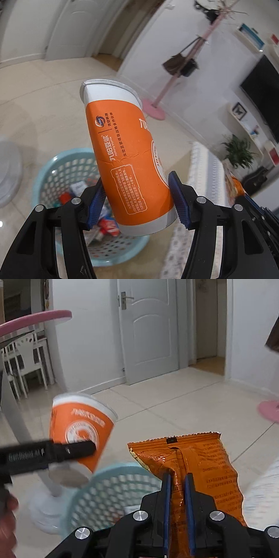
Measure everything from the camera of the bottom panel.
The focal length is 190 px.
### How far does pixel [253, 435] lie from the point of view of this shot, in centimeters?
About 97.0 cm from the camera.

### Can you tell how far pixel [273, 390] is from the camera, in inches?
It's about 51.6 in away.

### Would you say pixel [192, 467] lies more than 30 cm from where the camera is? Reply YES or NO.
NO

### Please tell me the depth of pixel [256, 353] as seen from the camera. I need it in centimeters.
About 134.6 cm from the camera.

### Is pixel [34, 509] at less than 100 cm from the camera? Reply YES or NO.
YES

